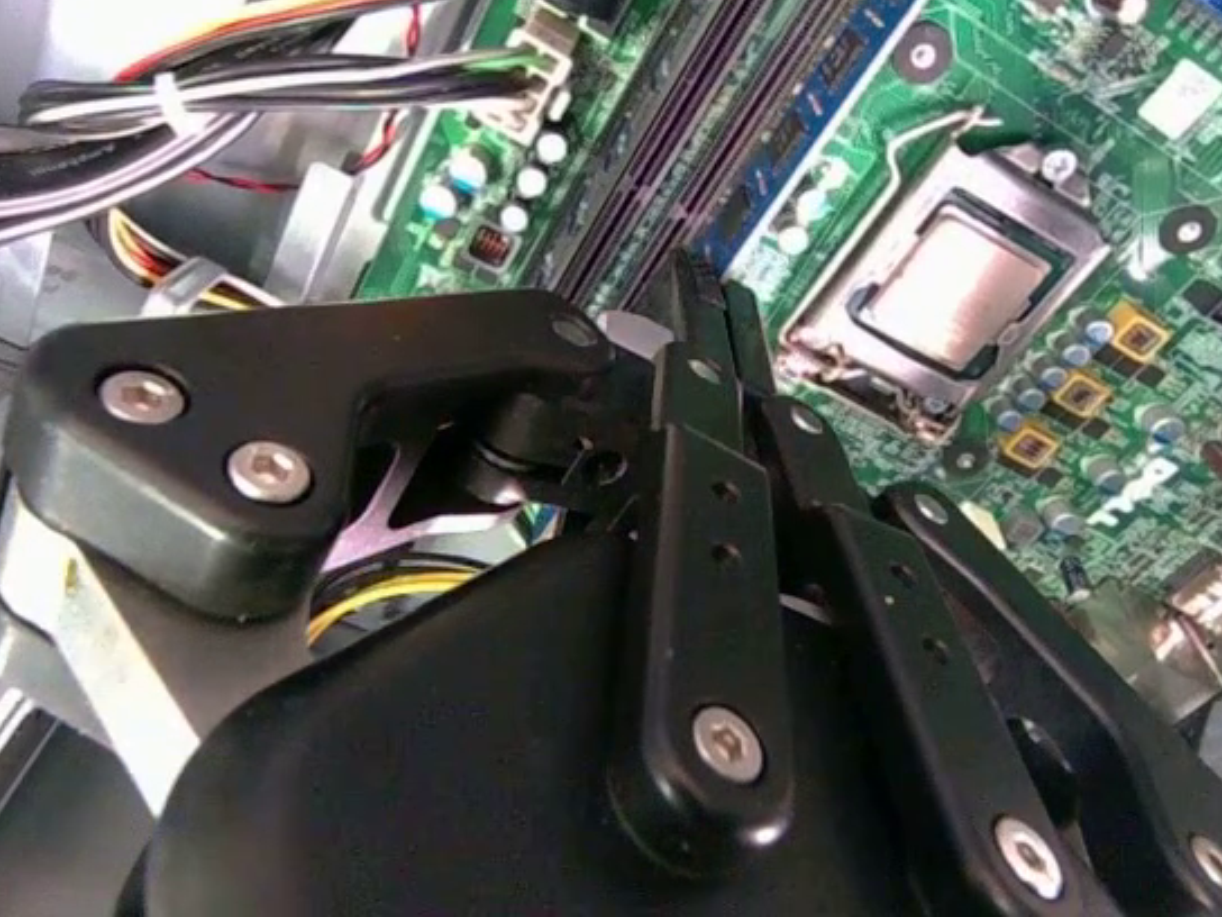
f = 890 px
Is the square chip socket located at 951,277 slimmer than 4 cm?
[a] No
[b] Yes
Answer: a
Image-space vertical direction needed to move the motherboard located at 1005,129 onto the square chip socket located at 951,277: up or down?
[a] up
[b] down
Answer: b
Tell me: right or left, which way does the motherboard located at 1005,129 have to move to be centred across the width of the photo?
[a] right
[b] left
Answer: b
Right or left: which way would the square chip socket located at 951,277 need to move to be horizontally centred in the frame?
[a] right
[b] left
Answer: b
